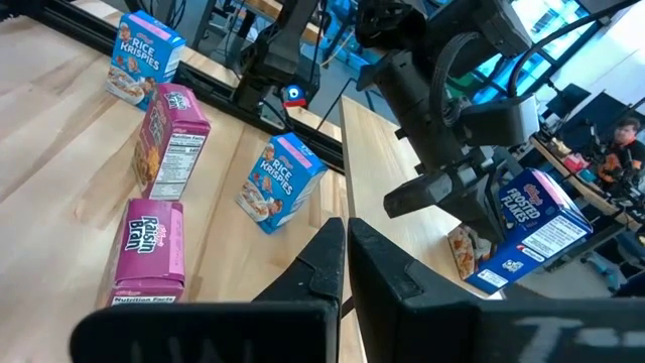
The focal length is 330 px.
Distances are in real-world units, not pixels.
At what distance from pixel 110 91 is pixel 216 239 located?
0.29 meters

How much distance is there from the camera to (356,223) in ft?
0.33

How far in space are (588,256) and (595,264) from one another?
146mm

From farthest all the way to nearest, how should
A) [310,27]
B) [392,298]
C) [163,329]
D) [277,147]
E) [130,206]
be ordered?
[310,27]
[277,147]
[130,206]
[392,298]
[163,329]

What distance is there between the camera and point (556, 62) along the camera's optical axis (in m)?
4.19

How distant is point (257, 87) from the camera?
1.958ft

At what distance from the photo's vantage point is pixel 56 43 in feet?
1.66

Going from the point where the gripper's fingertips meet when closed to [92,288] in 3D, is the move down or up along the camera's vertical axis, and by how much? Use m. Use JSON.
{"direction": "down", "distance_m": 0.082}

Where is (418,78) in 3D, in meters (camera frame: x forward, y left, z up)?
(0.307, -0.093, 0.094)

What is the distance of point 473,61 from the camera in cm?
27.7

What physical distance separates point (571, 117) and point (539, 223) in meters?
4.12

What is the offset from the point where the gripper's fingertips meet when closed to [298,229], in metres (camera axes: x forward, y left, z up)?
(0.386, 0.043, -0.059)

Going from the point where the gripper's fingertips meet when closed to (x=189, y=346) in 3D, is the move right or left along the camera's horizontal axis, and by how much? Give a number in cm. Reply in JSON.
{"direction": "left", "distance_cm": 2.4}

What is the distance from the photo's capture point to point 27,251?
11.23 inches

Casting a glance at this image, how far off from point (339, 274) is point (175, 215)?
209 mm

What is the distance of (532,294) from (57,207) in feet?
10.57

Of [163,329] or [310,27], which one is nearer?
[163,329]

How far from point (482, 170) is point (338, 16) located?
11.736 ft

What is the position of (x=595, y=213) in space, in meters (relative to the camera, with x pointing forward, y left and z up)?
(2.939, -2.510, -0.321)

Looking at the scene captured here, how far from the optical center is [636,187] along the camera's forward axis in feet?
9.46

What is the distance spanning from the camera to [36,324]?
25.4 centimetres

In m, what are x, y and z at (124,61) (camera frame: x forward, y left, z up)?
(0.457, 0.276, 0.165)

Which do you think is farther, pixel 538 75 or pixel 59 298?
pixel 538 75

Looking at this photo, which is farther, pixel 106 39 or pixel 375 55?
pixel 106 39

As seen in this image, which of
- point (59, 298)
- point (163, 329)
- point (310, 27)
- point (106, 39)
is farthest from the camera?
point (310, 27)

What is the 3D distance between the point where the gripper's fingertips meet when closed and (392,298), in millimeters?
49

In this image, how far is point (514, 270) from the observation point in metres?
0.33
